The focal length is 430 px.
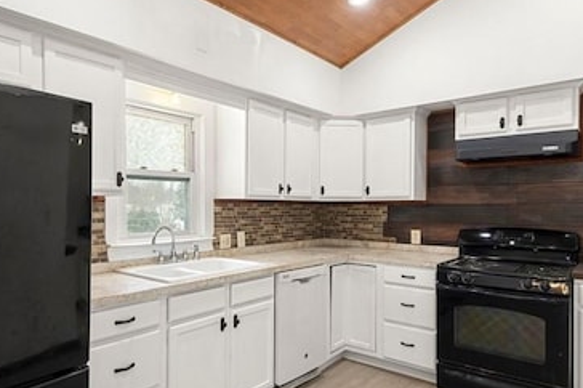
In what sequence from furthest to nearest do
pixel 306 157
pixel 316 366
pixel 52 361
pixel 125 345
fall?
pixel 306 157 → pixel 316 366 → pixel 125 345 → pixel 52 361

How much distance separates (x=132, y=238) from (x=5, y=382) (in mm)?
1555

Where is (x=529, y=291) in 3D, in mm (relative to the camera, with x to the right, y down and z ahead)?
(1488, 618, 2837)

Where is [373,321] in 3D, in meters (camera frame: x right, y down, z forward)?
(0.66, 1.05, 3.57)

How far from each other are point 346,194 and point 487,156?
121cm

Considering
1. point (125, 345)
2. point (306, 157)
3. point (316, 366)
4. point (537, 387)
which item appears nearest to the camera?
point (125, 345)

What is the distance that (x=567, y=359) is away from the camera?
2.73m

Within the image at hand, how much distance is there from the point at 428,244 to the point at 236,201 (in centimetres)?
178

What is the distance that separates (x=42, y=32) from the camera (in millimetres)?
2013

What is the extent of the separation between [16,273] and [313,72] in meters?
2.97

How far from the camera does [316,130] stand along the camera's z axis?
412 centimetres

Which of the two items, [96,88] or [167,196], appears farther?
[167,196]

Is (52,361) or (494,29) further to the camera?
(494,29)

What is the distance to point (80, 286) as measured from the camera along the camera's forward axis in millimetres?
1606

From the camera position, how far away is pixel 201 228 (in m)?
3.38

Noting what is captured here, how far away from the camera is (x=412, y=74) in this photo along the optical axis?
3.72m

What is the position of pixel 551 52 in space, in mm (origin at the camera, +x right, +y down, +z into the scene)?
(1753, -960, 3126)

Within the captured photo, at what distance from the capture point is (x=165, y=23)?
2533mm

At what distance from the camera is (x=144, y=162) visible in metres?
3.05

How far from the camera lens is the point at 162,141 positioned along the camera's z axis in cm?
318

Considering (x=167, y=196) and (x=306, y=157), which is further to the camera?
(x=306, y=157)

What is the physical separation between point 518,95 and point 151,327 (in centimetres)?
299

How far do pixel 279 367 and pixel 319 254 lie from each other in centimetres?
112
